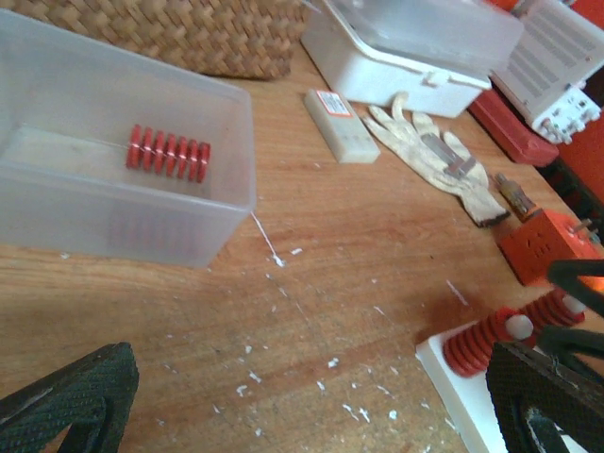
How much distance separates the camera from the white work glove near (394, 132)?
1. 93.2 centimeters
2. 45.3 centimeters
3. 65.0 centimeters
2. 45.3 centimeters
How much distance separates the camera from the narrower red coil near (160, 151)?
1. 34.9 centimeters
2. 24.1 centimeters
2. 24.1 centimeters
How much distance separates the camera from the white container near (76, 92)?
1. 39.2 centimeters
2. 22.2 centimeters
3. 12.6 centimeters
2. 22.2 centimeters
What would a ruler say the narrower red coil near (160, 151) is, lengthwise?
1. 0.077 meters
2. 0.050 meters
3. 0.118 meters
2. 0.050 meters
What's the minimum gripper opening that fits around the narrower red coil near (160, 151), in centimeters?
2.4 centimeters
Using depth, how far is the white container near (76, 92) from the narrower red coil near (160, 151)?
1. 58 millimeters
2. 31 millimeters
1. 58 millimeters
